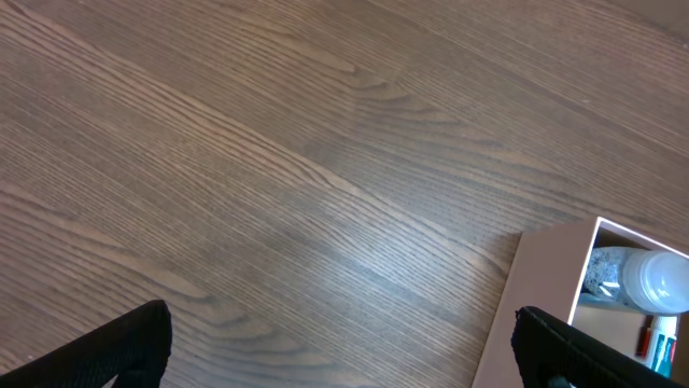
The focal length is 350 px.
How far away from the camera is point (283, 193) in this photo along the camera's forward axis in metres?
0.355

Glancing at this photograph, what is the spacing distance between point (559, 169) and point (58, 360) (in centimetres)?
44.1

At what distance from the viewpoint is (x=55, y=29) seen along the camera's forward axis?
375mm

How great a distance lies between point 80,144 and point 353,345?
0.336m

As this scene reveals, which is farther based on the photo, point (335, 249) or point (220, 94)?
point (220, 94)

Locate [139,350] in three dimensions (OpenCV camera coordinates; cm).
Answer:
(-4.8, 3.6, 8.1)

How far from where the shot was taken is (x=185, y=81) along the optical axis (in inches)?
14.71

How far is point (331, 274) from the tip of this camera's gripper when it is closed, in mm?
250

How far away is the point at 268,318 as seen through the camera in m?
0.328

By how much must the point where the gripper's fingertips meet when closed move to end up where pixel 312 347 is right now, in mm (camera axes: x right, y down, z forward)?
(-30, 108, 230)

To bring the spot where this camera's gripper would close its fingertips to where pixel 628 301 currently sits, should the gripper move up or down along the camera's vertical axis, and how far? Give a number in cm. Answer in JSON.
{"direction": "down", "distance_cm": 4.2}

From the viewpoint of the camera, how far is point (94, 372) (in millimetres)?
67

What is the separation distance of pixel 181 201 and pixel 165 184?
0.024 meters

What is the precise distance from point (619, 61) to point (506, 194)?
0.790ft

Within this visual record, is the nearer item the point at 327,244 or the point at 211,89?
the point at 327,244

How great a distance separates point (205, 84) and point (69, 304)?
24.8 centimetres

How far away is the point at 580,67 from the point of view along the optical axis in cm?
42.3

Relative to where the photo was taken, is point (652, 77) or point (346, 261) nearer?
point (346, 261)

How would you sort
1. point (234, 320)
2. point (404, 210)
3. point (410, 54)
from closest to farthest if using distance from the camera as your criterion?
point (234, 320) < point (404, 210) < point (410, 54)

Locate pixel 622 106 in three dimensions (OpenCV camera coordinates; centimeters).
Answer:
(33.3, -10.7, 41.6)

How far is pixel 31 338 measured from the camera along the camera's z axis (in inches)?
12.08

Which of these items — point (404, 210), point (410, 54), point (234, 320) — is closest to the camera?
point (234, 320)

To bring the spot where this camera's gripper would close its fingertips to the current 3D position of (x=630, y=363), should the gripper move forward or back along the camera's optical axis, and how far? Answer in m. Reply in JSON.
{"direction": "back", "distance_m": 0.032}

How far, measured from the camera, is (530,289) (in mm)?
309

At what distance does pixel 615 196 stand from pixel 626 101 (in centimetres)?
12.4

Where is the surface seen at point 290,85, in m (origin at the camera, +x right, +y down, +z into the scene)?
(-0.062, -0.120, 0.383)

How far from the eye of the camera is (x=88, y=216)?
0.334 metres
